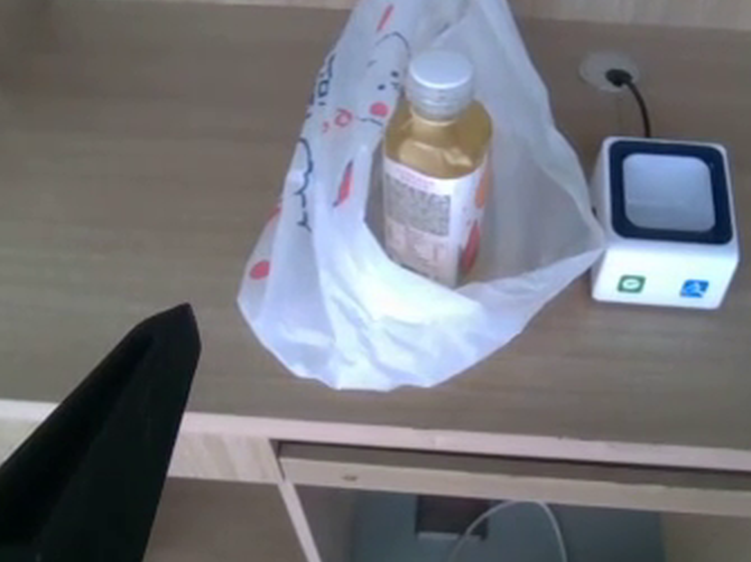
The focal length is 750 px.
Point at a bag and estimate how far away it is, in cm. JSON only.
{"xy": [346, 307], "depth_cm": 44.2}
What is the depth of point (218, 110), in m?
0.666
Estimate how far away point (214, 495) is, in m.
1.095
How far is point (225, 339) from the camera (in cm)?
52.7
